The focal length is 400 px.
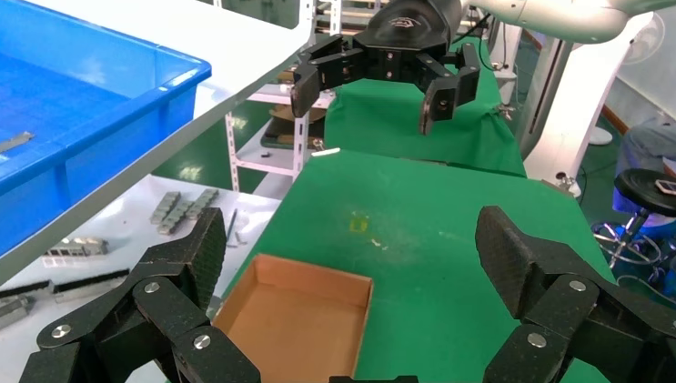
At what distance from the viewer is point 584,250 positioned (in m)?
0.733

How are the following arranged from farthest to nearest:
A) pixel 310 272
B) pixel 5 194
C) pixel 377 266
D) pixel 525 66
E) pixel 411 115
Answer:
1. pixel 525 66
2. pixel 411 115
3. pixel 377 266
4. pixel 310 272
5. pixel 5 194

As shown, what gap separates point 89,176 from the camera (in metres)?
0.303

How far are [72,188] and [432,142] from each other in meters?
1.310

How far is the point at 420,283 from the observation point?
0.644m

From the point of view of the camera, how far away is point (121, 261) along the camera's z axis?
778mm

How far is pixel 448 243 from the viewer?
0.729 m

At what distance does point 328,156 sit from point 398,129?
1.870 feet

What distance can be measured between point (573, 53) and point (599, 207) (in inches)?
48.47

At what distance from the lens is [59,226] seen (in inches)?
11.02

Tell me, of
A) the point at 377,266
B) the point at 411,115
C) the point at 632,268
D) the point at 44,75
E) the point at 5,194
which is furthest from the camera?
the point at 632,268

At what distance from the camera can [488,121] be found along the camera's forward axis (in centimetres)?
137.7

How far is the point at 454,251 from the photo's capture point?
2.343 feet

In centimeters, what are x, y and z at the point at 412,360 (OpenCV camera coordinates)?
(9.8, 22.5, 52.7)

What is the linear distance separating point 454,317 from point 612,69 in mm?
1569

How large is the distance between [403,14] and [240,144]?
90.22 inches

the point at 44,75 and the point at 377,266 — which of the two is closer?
the point at 44,75

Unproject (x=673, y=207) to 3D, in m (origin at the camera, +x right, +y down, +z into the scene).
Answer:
(1.365, 0.067, 1.655)

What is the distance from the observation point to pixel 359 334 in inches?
21.49

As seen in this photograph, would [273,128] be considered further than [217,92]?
Yes

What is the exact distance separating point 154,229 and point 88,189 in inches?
23.73

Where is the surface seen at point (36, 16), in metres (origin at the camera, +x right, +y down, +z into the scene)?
(-0.339, -0.197, 0.428)

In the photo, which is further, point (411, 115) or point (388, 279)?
point (411, 115)
